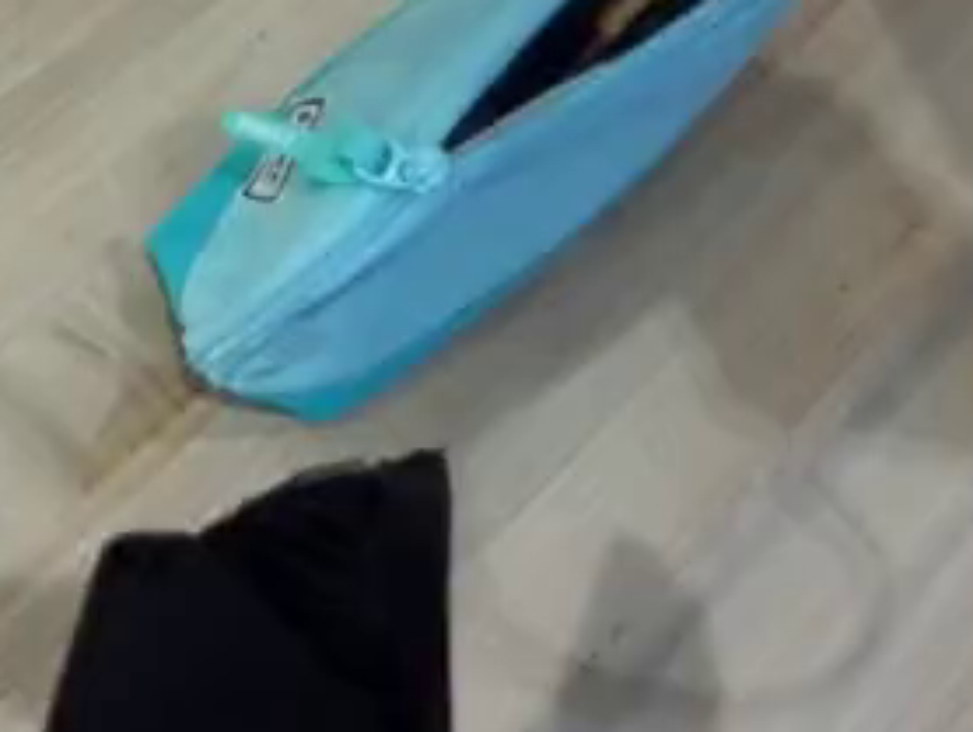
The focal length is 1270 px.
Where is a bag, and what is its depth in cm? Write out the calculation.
Location: (477, 127)
Opposite edges: (407, 2), (583, 224)
Size in the image = sqrt((583 - 407)^2 + (224 - 2)^2) = 283 px
Physical size ≈ 7.8 cm
Distance from the camera = focal length * physical size / size in the image = 1270 * 7.8 / 283 = 35.0 cm
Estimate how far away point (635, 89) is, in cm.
32.7
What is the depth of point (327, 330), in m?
0.333
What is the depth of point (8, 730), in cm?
34.2
